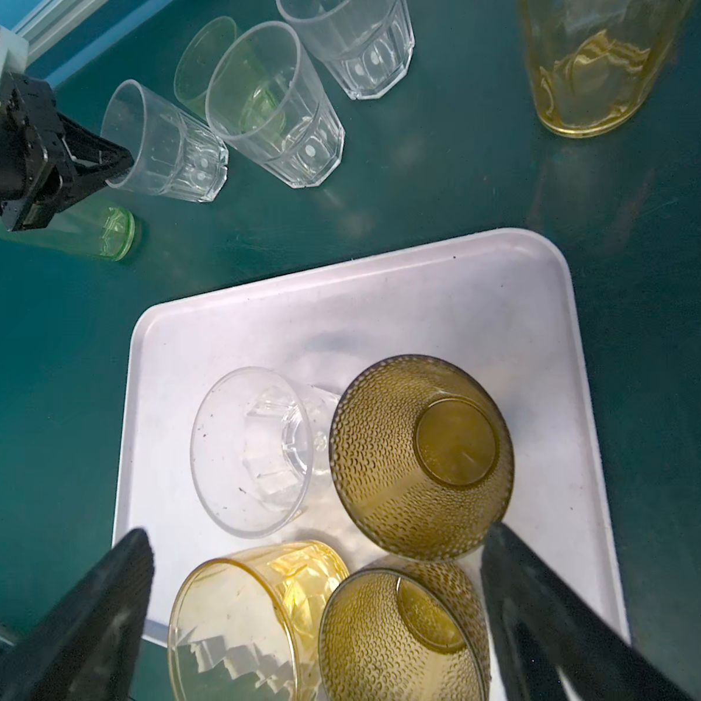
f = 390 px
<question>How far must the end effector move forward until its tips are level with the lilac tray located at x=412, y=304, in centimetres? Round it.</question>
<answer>20 centimetres</answer>
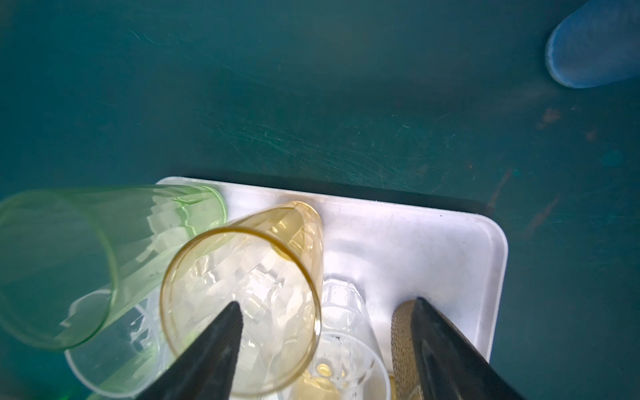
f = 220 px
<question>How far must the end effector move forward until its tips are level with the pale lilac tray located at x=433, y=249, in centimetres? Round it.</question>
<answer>13 centimetres</answer>
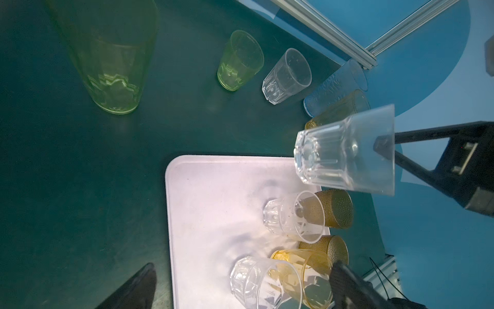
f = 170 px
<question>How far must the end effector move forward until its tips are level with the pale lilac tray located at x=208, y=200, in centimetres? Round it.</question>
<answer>18 centimetres</answer>
